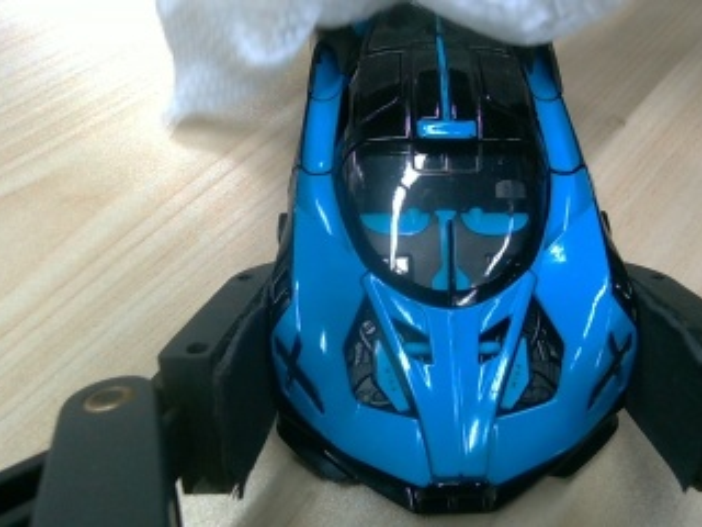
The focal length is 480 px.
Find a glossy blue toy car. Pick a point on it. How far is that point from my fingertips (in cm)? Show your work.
Where the fingertips would meet: pixel (440, 295), depth ≈ 11.4 cm
Glossy blue toy car: pixel (453, 301), depth ≈ 7.9 cm
Forward = object depth − fingertip depth = 7.9 − 11.4 = -3.5 cm
Right of the fingertips ≈ -0.1 cm
Down from the fingertips ≈ -0.1 cm
Total distance = √(forward² + right² + down²) = √((-3.5)² + (-0.1)² + (-0.1)²) = 3.5 cm
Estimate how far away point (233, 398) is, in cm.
6.4
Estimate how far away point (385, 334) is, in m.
0.077
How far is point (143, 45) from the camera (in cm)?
16.1
